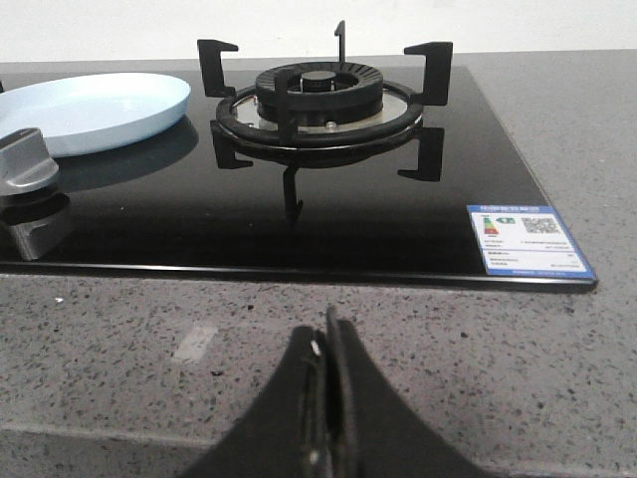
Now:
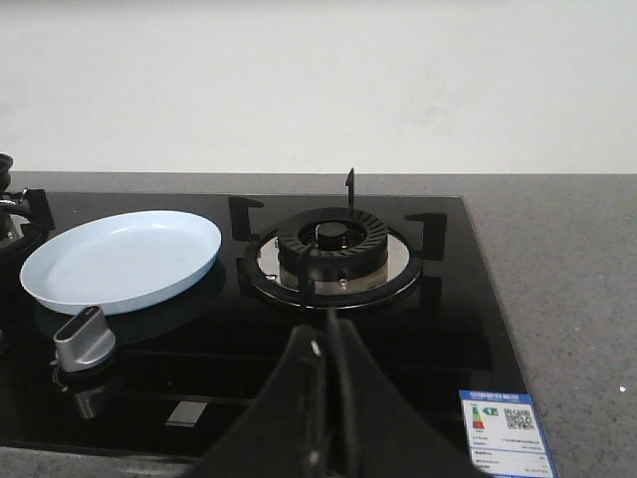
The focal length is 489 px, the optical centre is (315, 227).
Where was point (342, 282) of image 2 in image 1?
[330, 124]
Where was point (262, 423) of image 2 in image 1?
on the gripper
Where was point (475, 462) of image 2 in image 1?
[488, 261]
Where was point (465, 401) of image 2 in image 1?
[474, 213]
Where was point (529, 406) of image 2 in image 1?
[551, 215]
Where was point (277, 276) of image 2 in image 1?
[254, 124]
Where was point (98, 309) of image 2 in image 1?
[35, 130]
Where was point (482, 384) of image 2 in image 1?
[494, 199]
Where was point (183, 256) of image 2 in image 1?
[148, 112]
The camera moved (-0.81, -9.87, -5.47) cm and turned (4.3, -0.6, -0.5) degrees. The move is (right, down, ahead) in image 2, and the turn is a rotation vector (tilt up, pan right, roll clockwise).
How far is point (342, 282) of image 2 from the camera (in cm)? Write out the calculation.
Match in image 1: (330, 124)
Lens distortion: small
Corrected for the turn = (330, 124) rotated by (-4.3, 0.6, 0.5) degrees = (336, 162)
Parallax in y = 162 - 282 = -120 px
Pixels from centre = 162 - 227 = -65 px
Depth = (focal length · move down - pixels from centre · move ahead) / parallax = (489 · (-9.87) - (-65) · (-5.47)) / (-120) = (-4826.43 - 355.55) / (-120) = -5181.98 / (-120) = 43.2 cm
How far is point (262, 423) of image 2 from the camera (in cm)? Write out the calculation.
Match in image 1: it moves with the camera, so can't triangulate
Estimated depth ≈ 7.4 cm
